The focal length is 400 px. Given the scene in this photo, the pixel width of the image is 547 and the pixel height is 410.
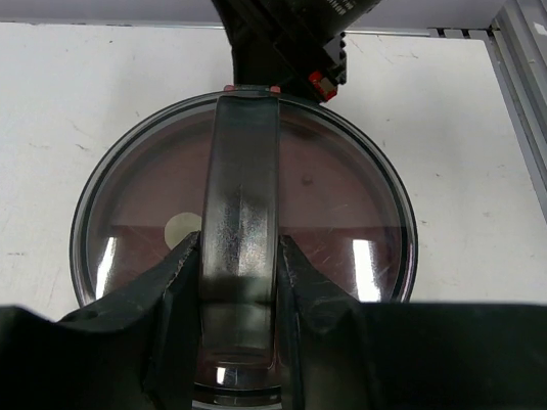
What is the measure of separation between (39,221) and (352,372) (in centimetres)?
34.4

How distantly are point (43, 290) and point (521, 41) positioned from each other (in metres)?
0.540

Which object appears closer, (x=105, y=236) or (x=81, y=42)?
(x=105, y=236)

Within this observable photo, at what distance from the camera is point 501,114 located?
15.78 inches

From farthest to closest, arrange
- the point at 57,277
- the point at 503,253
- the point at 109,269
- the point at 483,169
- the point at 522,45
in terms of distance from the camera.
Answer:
the point at 522,45 > the point at 483,169 > the point at 503,253 > the point at 57,277 > the point at 109,269

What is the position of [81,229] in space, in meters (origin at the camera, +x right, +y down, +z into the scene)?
(-0.080, 0.010, 0.162)

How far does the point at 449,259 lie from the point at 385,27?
0.991 ft

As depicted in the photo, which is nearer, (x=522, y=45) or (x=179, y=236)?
(x=179, y=236)

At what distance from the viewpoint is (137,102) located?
38.3cm

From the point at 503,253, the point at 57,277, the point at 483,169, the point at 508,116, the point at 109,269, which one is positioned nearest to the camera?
the point at 109,269

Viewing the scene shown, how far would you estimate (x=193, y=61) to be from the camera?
411 millimetres

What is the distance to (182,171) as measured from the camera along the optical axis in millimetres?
182

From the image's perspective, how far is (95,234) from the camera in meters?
0.164

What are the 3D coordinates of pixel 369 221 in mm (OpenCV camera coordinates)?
(41, 7, 173)

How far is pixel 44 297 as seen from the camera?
291 mm

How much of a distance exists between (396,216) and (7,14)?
0.527 m

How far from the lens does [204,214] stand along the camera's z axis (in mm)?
131

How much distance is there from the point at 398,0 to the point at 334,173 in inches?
14.73

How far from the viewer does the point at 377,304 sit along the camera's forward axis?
0.036 metres

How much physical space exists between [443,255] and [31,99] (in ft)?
1.321

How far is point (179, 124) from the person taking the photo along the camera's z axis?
7.43 inches

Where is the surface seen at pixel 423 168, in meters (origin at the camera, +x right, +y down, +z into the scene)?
(0.135, -0.033, 0.366)

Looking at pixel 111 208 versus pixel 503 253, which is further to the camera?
pixel 503 253
